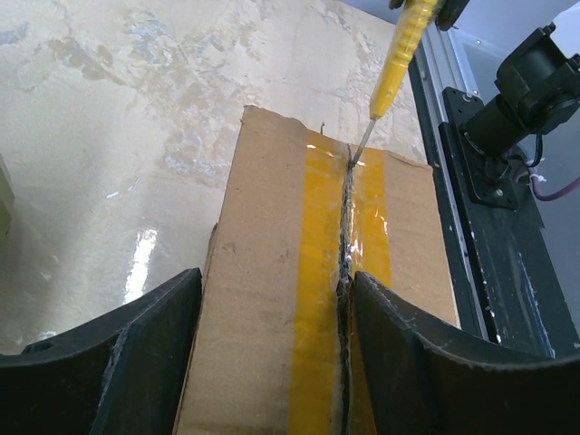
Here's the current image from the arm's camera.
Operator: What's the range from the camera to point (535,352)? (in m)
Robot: 0.35 m
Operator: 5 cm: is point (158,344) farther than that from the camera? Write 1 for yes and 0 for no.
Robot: 1
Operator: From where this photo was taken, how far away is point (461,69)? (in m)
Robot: 0.57 m
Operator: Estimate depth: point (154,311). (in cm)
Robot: 10 cm
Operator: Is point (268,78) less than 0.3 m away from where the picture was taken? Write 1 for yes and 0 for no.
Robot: 0
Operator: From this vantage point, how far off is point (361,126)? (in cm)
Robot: 42 cm
